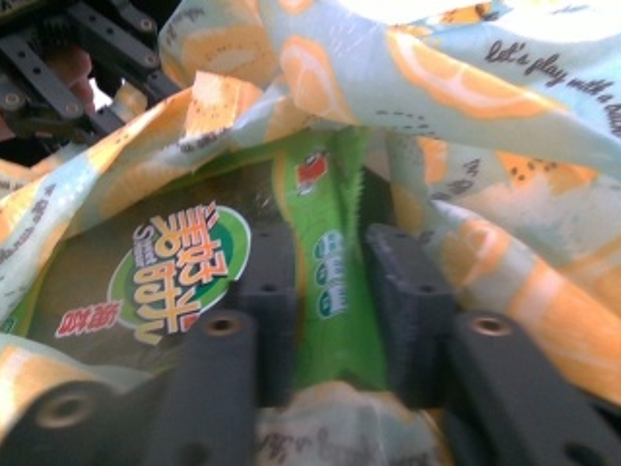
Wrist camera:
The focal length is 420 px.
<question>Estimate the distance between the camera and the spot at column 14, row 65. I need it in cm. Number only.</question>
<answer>16.9</answer>
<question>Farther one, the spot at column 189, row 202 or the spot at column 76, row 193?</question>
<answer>spot at column 189, row 202</answer>
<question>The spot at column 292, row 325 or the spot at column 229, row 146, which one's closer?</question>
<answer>spot at column 292, row 325</answer>
